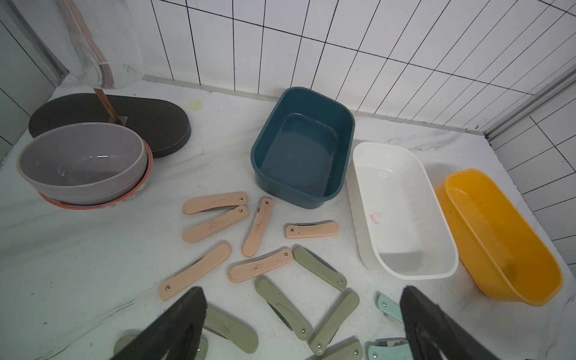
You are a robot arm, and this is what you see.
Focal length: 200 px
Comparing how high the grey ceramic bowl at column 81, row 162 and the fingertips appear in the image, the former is higher.
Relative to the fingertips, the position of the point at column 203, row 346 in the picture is lower.
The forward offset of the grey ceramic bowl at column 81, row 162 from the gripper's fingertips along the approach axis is 19.5 centimeters.
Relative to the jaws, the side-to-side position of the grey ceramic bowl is 29.6 centimeters to the left.
